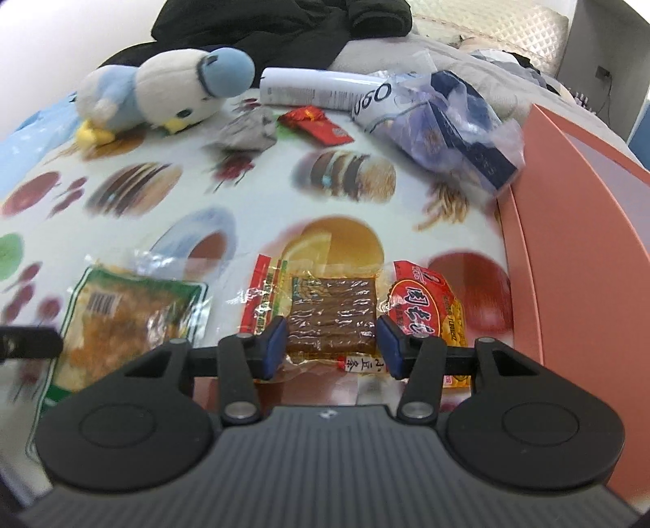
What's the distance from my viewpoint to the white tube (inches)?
15.0

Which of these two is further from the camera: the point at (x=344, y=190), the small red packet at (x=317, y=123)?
small red packet at (x=317, y=123)

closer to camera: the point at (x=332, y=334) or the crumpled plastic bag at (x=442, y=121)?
point at (x=332, y=334)

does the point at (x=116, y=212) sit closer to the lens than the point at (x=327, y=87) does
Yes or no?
Yes.

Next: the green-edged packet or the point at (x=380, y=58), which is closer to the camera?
green-edged packet

